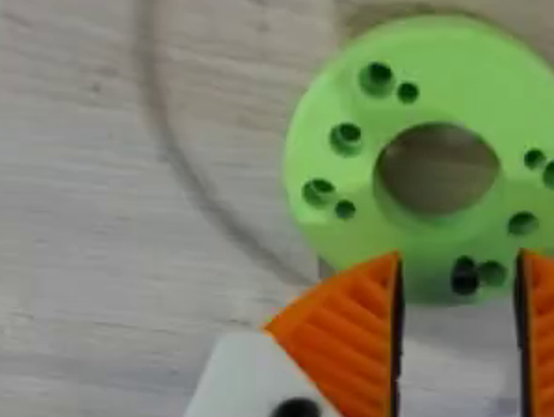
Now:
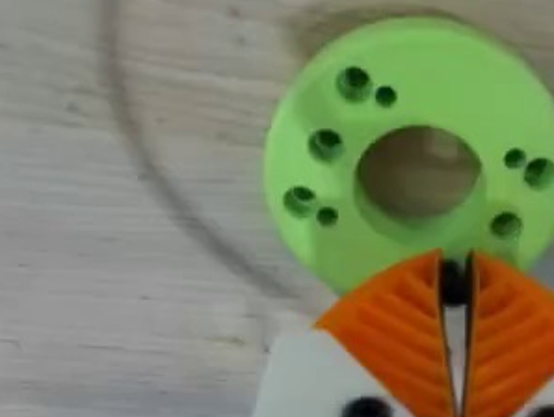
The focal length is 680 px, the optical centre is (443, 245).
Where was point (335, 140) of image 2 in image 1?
[356, 134]
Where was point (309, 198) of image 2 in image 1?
[328, 190]
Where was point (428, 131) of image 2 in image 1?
[449, 128]
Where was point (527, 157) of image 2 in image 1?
[545, 158]
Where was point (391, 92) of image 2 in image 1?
[413, 88]
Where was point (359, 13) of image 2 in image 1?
[384, 4]
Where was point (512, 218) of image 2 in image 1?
[529, 218]
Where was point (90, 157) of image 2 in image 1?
[112, 138]
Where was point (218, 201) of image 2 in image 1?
[237, 187]
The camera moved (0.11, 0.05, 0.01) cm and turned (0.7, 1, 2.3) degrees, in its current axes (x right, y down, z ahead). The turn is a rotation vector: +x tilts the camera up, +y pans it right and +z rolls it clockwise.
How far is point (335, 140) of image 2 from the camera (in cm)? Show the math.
In image 1: (356, 134)
Lens distortion: small
Corrected for the turn = (356, 134) rotated by (-0.7, -1, -2.3) degrees = (340, 146)
Shift in y = 146 − 140 = 6 px, too small to triangulate
Estimated depth ≈ 19.3 cm
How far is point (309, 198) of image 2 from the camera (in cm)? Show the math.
In image 1: (328, 190)
Lens distortion: small
Corrected for the turn = (328, 190) rotated by (-0.7, -1, -2.3) degrees = (314, 203)
Shift in x = 314 − 309 = 5 px, too small to triangulate
Estimated depth ≈ 20.0 cm
